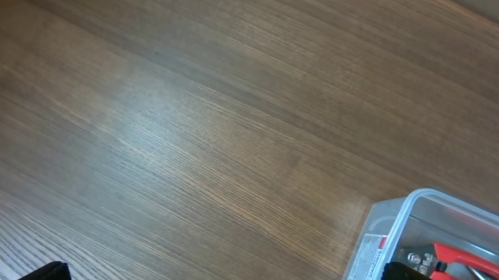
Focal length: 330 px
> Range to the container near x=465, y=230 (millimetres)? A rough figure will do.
371 mm.
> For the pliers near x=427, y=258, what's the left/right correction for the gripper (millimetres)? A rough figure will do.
Right 220 mm.
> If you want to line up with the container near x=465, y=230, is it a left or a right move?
Right.
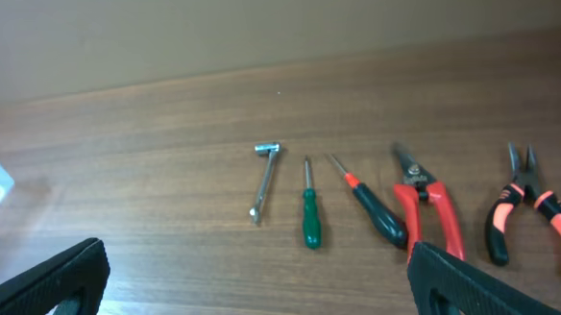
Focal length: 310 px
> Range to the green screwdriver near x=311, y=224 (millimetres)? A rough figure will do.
318 mm.
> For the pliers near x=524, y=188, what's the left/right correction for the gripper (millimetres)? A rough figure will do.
Right 266 mm.
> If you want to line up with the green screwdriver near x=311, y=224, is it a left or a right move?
Right.
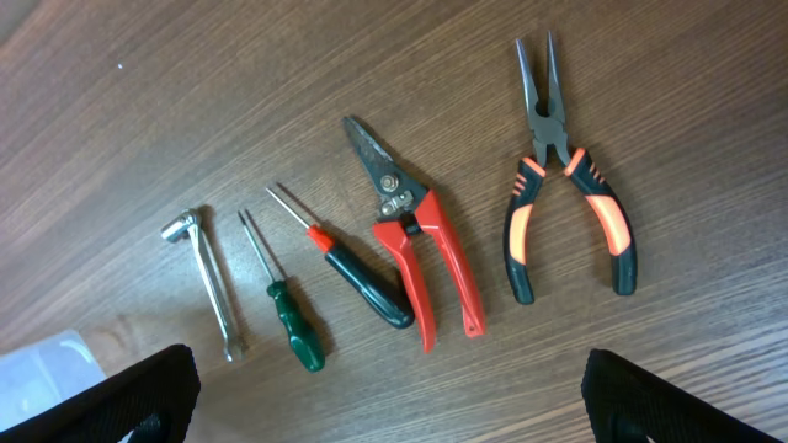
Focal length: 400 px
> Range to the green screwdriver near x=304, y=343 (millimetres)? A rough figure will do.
293 mm.
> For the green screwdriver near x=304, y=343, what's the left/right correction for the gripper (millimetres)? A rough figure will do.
Left 64 mm.
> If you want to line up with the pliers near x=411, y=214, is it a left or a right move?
Right.
